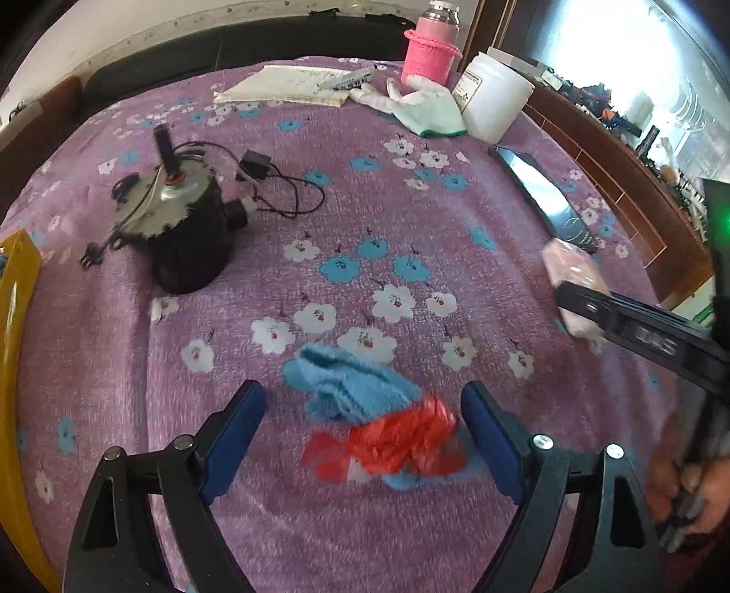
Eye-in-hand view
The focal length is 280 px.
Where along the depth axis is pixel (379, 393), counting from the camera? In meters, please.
Pixel (379, 393) sits about 0.111 m away.
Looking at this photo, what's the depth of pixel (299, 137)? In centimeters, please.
Somewhere near 22.6 cm.
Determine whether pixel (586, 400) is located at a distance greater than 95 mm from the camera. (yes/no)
yes
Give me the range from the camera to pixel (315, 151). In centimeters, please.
The camera is 21.6 cm from pixel (315, 151).
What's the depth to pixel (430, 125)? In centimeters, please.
The camera is 24.9 cm from pixel (430, 125).
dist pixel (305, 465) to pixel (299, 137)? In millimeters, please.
It's about 261 mm.
